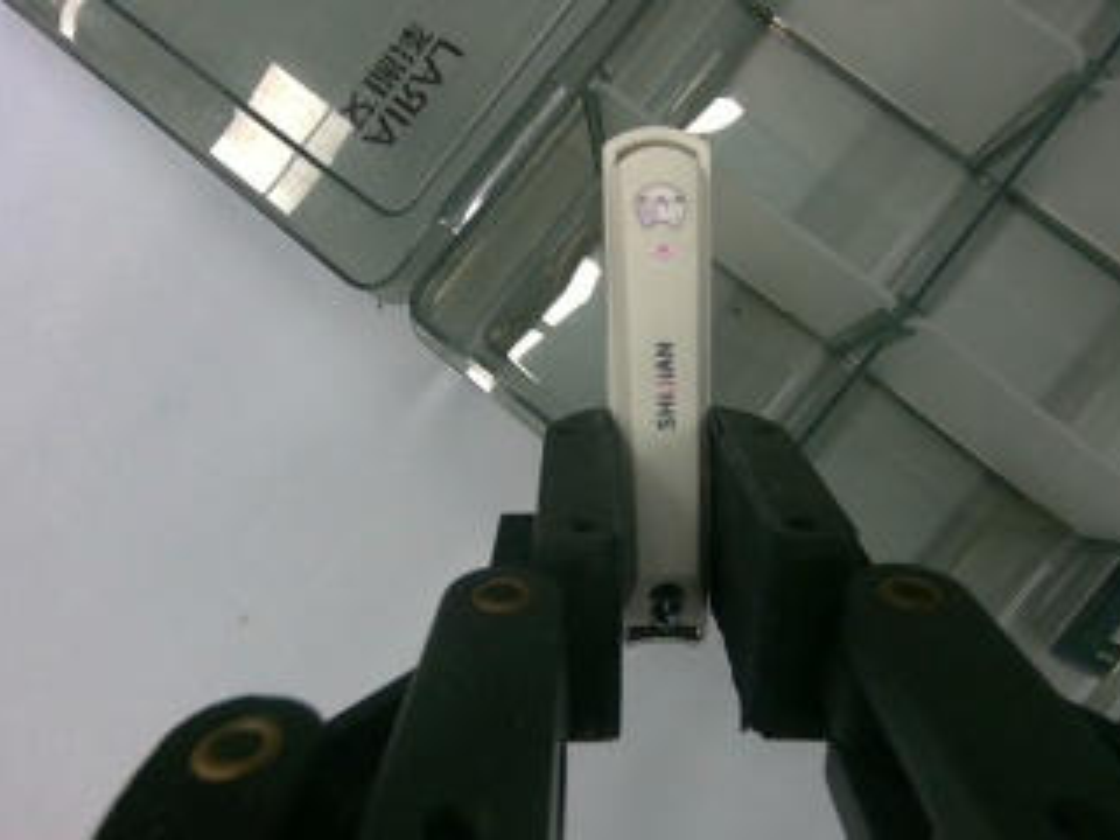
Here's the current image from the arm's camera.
The span of the white nail clipper at (656, 159) along its longest direction is 63mm.
The real-world width of the white nail clipper at (656, 159) is close to 12mm.
From the lens, the white nail clipper at (656, 159) is about 93mm away.
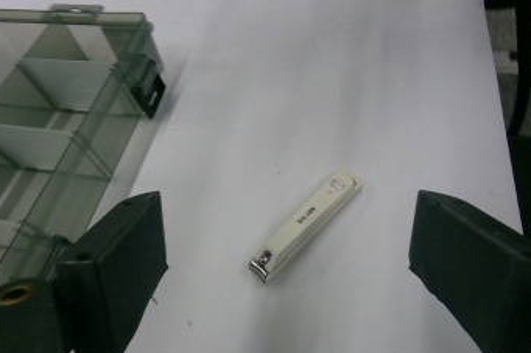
From the lens, the white nail clipper at (315, 213) is about 160mm away.
